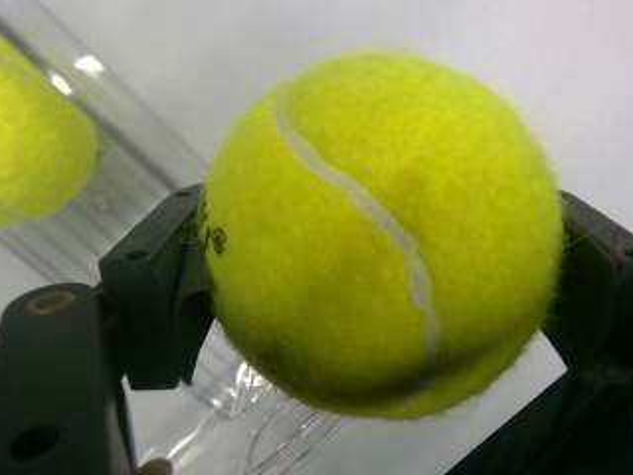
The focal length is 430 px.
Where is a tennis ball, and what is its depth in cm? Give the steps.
Position in the image: (10, 133)
Edges: (12, 48), (12, 222)
Size in pixels = 222 - 48 = 174 px
Actual size ≈ 5.9 cm
Distance from the camera = focal length · actual size / size in pixels = 430 · 5.9 / 174 = 14.6 cm
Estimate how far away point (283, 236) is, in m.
0.072
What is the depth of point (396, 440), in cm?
24.4
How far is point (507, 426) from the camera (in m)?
0.276
